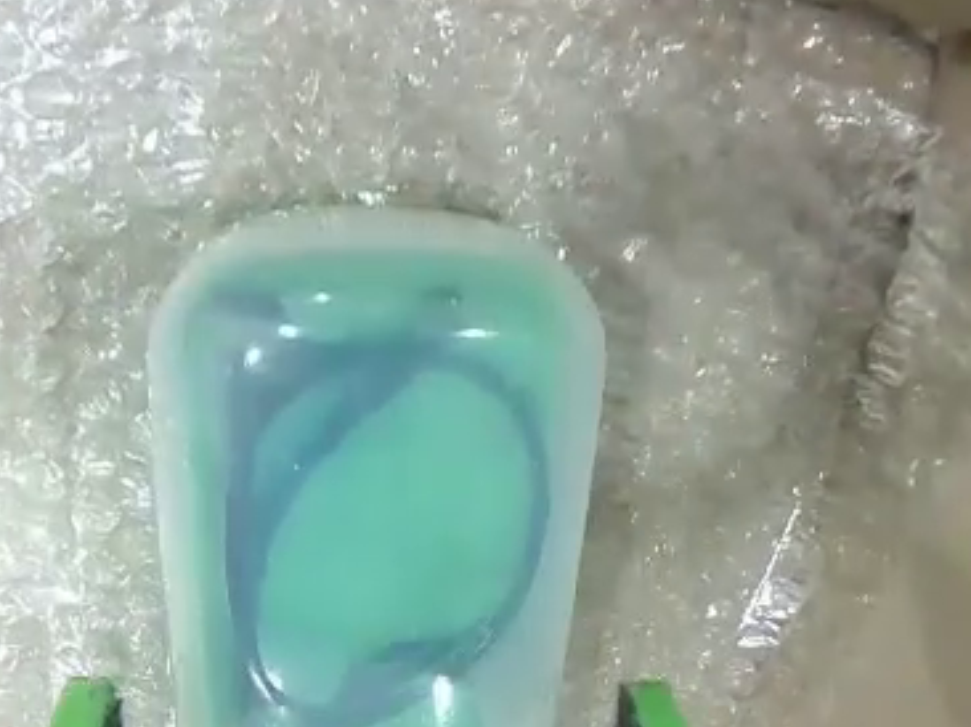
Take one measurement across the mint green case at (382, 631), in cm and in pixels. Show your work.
Actual size ≈ 6.1 cm
Edge pixels: (171, 639), (568, 624)
Apparent size = √((568 - 171)² + (639 - 624)²) = 397 px
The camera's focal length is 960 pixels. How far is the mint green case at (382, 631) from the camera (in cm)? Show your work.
Distance from the camera = focal length · actual size / apparent size = 960 · 6.1 / 397 = 14.8 cm
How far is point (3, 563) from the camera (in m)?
0.156
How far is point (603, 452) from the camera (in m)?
0.152
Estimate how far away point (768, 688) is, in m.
0.170
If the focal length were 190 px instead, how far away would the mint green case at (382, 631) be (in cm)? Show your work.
Distance from the camera = focal length · actual size / apparent size = 190 · 6.1 / 397 = 2.9 cm
